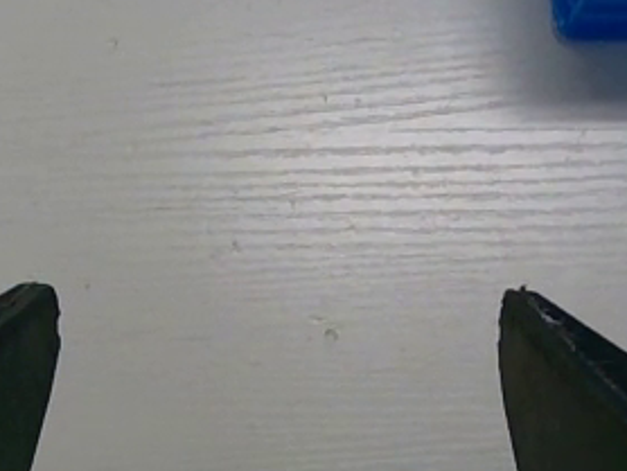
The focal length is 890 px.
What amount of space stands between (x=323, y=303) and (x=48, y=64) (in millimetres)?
126

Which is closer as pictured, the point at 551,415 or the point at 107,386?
the point at 551,415

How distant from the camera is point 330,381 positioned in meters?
0.282

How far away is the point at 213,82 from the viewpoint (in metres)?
0.299

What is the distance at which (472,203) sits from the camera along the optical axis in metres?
0.287

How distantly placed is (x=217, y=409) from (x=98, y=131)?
0.101m

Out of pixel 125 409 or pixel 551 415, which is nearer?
pixel 551 415

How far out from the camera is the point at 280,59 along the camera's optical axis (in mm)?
299

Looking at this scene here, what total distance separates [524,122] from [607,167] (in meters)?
0.030

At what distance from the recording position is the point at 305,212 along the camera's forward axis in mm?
290

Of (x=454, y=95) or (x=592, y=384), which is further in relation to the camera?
(x=454, y=95)

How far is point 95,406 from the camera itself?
0.935 ft

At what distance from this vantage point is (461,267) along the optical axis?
28.4 centimetres

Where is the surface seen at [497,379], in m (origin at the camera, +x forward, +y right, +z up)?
(0.278, 0.057, -0.045)

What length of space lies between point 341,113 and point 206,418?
0.355 ft

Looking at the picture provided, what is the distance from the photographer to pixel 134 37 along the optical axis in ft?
0.995

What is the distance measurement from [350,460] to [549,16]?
0.159 m

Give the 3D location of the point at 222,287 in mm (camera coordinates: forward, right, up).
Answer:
(288, -30, -17)

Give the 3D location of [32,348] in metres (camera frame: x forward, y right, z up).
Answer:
(0.138, -0.044, -0.018)

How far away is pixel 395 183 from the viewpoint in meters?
0.290
